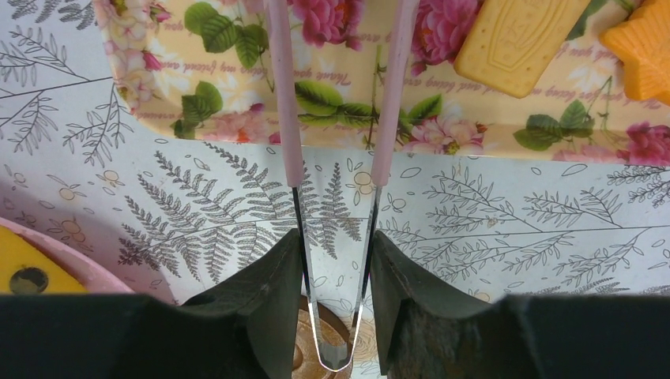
To bring the orange star-shaped sweet at pixel (636,39) to the horizontal middle of the image, push it to the left.
Measured against the floral tray at pixel (185,45), the orange star-shaped sweet at pixel (636,39) falls to the right in the image.
